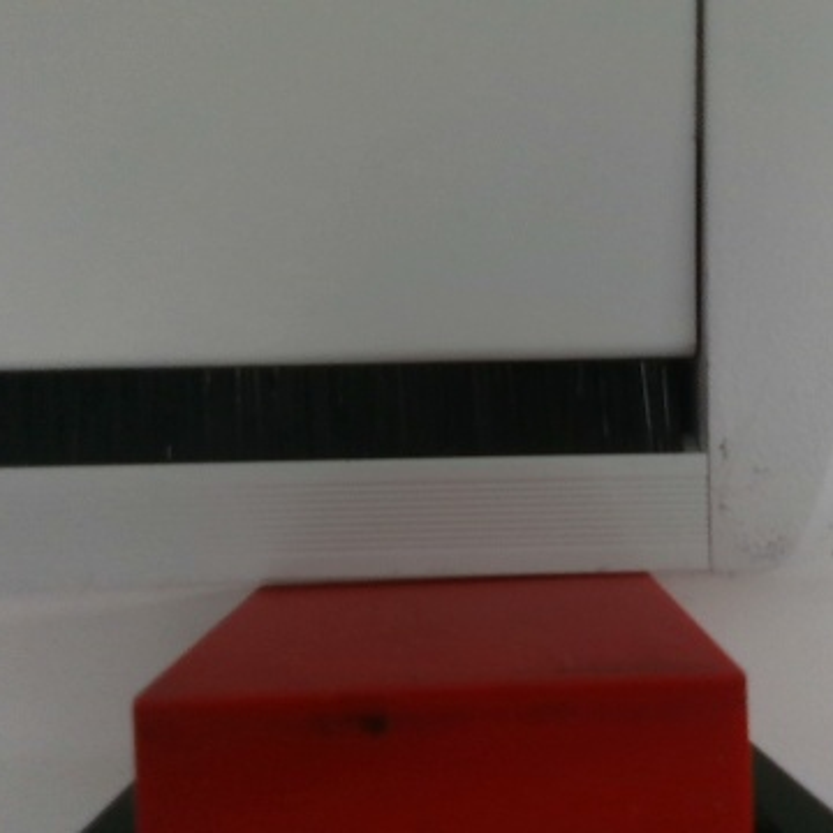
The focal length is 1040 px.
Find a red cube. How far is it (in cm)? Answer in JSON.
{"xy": [447, 704], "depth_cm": 10.0}
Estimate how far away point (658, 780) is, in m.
0.101
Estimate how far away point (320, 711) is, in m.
0.099
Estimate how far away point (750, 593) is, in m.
0.154
